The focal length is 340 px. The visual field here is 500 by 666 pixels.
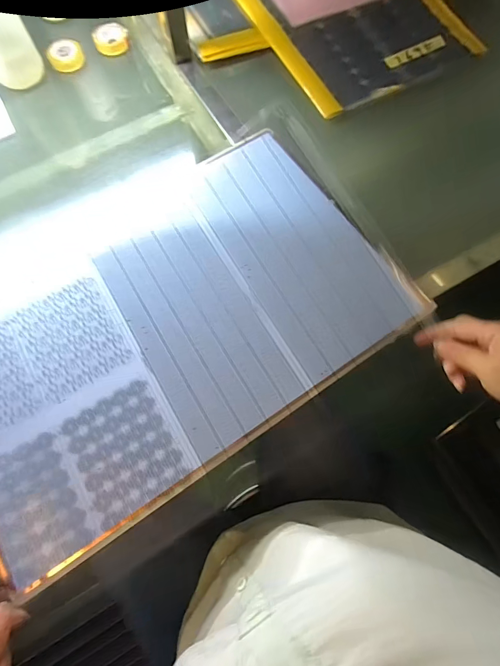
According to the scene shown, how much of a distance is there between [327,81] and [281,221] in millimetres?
278

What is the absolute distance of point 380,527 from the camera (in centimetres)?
37.3

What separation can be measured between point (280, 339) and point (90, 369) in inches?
8.43

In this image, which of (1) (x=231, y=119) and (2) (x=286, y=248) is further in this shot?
(1) (x=231, y=119)

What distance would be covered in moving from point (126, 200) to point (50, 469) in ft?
1.063

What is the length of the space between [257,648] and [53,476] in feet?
0.833

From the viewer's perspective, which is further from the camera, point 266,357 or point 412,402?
point 412,402

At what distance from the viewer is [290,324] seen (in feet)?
1.268

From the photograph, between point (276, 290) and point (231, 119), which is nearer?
point (276, 290)

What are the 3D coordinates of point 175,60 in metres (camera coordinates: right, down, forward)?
(-0.113, -0.417, 0.525)

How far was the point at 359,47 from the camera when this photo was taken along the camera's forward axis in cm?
53.5

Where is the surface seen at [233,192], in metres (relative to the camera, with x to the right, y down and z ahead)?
(-0.019, -0.166, 0.404)

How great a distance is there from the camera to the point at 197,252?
409 millimetres

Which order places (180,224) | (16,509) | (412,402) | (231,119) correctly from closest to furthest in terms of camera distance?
(16,509), (180,224), (231,119), (412,402)

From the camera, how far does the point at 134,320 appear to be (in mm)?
397

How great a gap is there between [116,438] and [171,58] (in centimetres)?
55.6

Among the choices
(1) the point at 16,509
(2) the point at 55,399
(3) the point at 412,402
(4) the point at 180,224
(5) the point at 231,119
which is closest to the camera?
(1) the point at 16,509

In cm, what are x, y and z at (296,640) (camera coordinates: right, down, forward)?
(2.7, 17.7, 19.8)

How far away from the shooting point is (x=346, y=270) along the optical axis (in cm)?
38.3

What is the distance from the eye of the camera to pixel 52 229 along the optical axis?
1.453ft

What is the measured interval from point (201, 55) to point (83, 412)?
533 mm

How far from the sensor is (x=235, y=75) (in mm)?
522

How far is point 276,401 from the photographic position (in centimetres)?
36.8
